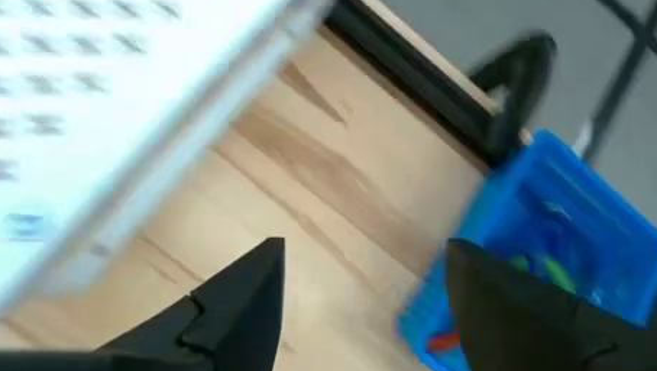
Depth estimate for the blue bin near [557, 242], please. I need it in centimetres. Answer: approximately 32.3 centimetres
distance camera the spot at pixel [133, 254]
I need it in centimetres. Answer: approximately 25.0 centimetres
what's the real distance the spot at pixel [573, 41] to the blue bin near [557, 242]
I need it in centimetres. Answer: approximately 151.5 centimetres
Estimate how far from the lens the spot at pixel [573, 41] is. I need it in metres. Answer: approximately 1.578 metres
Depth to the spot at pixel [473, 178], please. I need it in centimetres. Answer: approximately 32.8 centimetres
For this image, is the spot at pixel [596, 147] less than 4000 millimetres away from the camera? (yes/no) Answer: yes
